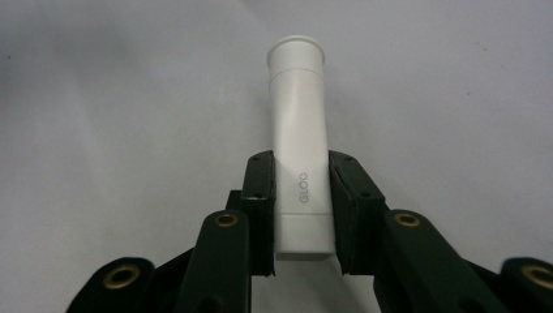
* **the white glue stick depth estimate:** 84 millimetres
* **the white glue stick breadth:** 16 millimetres
